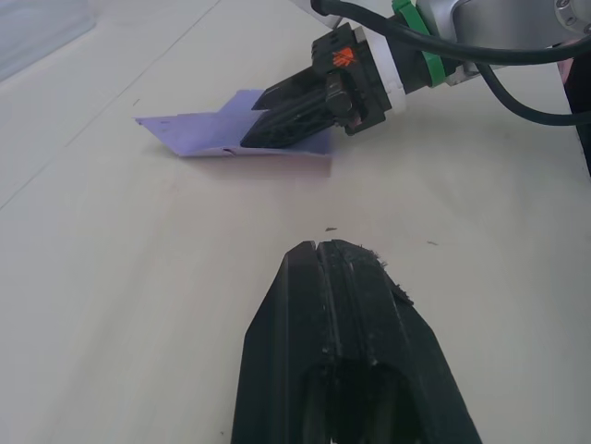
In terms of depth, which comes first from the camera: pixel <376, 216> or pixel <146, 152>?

Should be pixel <376, 216>.

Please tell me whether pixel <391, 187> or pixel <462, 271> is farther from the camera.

Pixel <391, 187> is the farther one.

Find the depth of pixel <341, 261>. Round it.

Roughly 7 cm.

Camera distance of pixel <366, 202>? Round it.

Its depth is about 24 cm.

